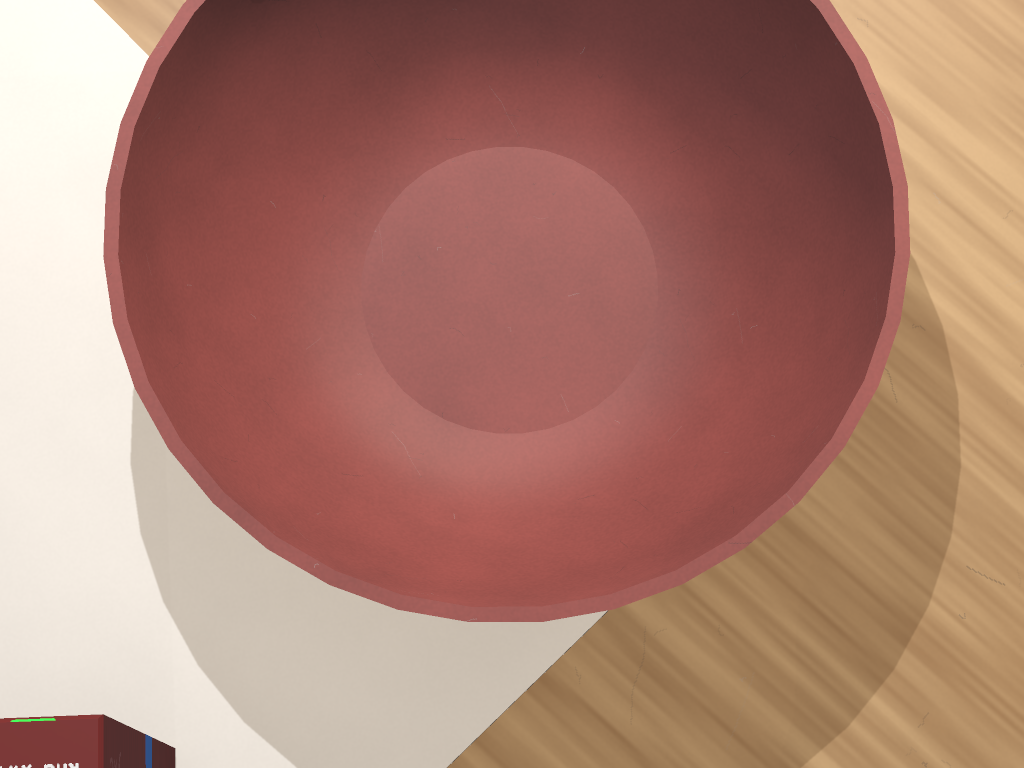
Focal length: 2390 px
The depth of the bowl @ (506,283) is 53.0 centimeters.
Point (379,507) lies at roughly 50.4 centimeters from the camera.
The estimated depth of point (853,383) from the camera is 47.6 centimeters.
The depth of point (900,190) is 47.9 centimeters.
